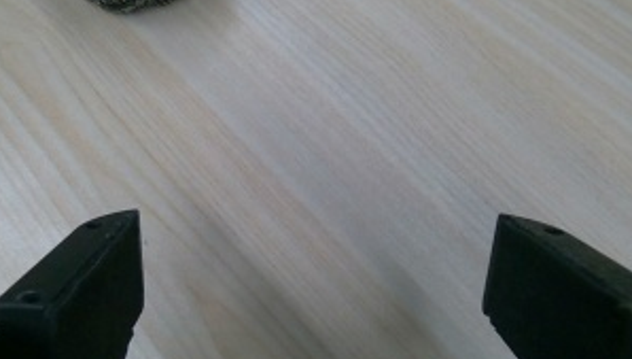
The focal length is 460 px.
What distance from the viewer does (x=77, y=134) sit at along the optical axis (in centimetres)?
13.6

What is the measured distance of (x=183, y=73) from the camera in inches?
5.66

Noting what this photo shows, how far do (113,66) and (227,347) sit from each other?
94 millimetres

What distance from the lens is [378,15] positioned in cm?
15.4

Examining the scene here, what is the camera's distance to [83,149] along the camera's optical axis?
134 mm

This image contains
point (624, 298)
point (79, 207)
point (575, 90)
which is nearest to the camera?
point (624, 298)

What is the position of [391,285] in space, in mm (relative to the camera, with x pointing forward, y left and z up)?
(129, -20, -29)

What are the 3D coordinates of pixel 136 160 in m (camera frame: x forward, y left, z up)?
(0.134, 0.054, 0.006)

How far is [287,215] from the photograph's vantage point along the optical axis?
0.435 ft

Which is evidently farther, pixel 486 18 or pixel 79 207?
pixel 486 18

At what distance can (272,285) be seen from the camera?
127 mm

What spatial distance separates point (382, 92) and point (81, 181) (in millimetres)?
95

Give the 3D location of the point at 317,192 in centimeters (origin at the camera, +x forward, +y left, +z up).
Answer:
(13.5, 0.0, -0.4)

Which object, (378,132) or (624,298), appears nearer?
(624,298)

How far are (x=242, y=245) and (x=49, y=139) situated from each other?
0.07 meters

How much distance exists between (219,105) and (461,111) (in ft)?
0.24

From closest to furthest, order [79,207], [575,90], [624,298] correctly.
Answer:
[624,298] → [79,207] → [575,90]

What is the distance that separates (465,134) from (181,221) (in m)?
0.09

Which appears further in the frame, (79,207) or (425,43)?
(425,43)

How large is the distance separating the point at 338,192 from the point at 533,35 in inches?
3.19

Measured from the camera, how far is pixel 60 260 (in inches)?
2.77

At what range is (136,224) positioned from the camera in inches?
3.49

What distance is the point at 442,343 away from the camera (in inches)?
4.93
